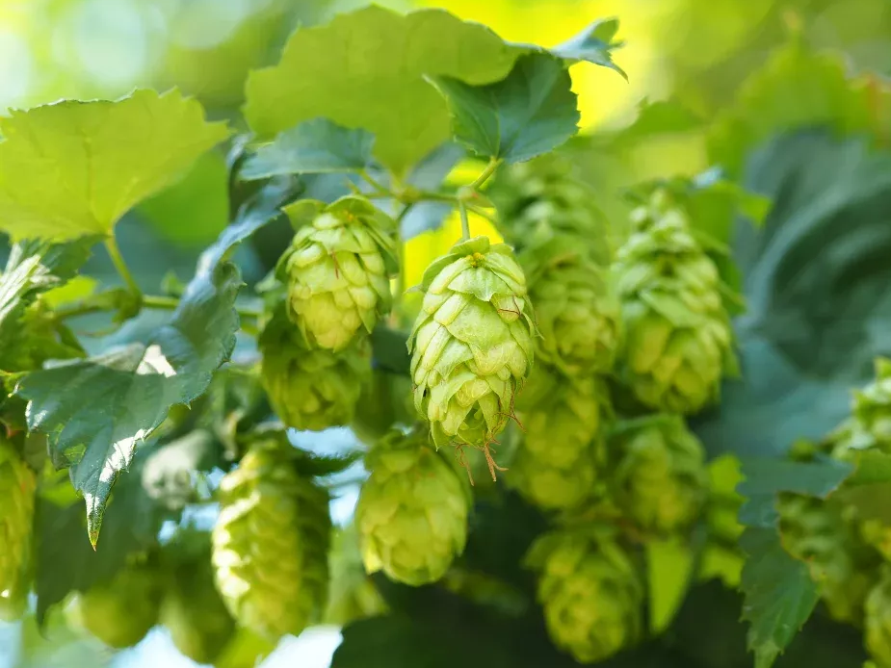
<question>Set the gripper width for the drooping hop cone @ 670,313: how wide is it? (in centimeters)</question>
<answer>2.2 cm</answer>
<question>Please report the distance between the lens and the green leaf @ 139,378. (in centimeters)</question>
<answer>29.4 cm</answer>
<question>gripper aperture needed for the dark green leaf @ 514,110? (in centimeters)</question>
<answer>2.5 cm</answer>
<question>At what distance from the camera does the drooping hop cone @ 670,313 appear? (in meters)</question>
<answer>0.322 m</answer>
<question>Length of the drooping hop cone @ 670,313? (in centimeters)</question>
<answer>4.7 cm</answer>
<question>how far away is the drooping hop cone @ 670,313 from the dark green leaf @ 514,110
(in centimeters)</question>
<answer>5.3 cm</answer>
